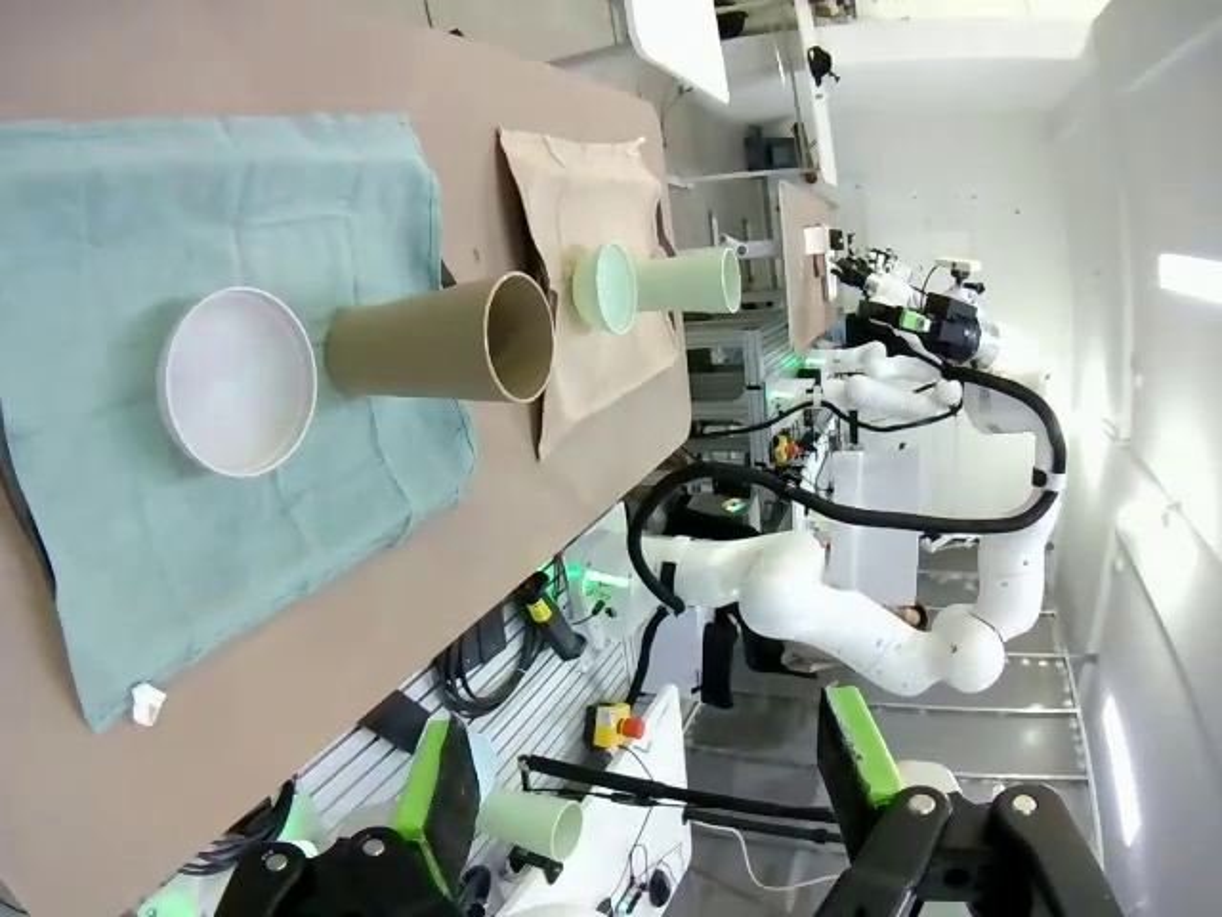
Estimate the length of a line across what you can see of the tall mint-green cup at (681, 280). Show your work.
True span ≈ 13.5 cm
Opposite edges: (638, 280), (739, 280)
Span in pixels = 739 - 638 = 101 px
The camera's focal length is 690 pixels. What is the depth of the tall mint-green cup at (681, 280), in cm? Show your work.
Depth = focal length × true span / span in pixels = 690 × 13.5 / 101 = 92.2 cm
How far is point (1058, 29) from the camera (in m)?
3.413
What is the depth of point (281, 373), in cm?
44.3
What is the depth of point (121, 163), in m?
0.332
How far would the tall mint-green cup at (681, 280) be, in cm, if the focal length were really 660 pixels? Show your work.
Depth = focal length × true span / span in pixels = 660 × 13.5 / 101 = 88.2 cm
